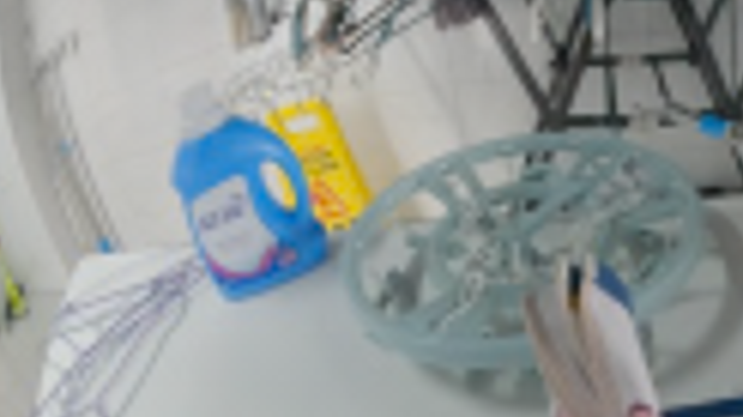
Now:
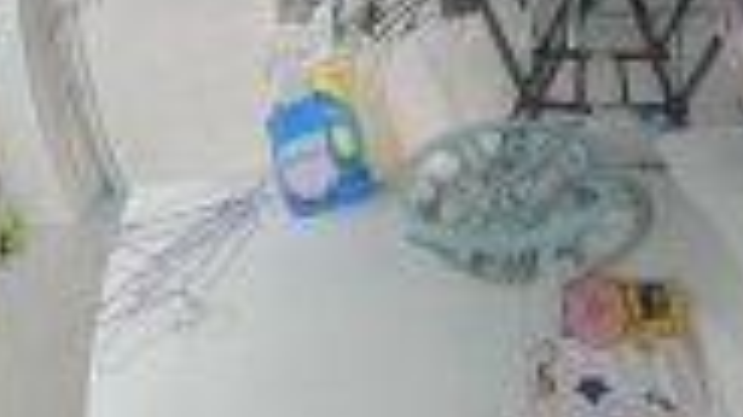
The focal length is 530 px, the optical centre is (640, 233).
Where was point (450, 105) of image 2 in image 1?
[459, 131]
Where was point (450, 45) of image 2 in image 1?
[450, 59]
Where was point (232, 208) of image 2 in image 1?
[163, 287]
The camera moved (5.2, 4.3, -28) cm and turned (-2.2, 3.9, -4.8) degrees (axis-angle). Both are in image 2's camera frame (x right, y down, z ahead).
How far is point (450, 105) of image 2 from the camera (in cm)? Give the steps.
Match in image 1: (459, 131)
Lens distortion: too large to triangulate
Estimated depth ≈ 186.7 cm
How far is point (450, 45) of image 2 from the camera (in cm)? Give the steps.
Match in image 1: (450, 59)
Lens distortion: too large to triangulate
Estimated depth ≈ 172.1 cm
